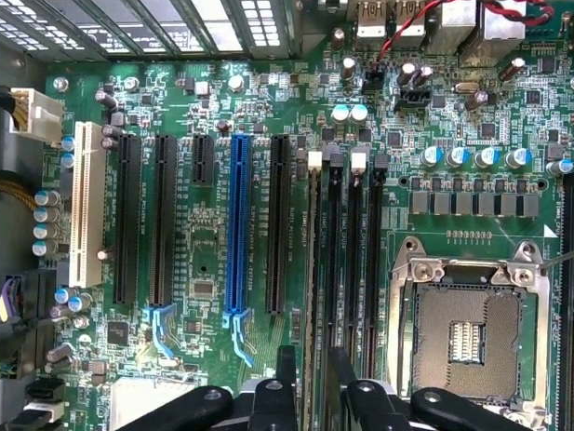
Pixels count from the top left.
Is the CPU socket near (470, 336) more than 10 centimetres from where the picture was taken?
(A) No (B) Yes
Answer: (B) Yes
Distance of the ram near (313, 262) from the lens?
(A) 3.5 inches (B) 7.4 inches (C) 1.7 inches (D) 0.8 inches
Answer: (B) 7.4 inches
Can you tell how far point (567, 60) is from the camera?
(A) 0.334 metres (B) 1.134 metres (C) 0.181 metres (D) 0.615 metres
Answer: (C) 0.181 metres
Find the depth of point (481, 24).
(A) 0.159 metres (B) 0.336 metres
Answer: (A) 0.159 metres
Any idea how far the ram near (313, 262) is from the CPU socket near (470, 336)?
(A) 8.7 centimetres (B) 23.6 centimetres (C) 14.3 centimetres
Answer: (A) 8.7 centimetres
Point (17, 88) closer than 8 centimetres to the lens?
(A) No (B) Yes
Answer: (A) No
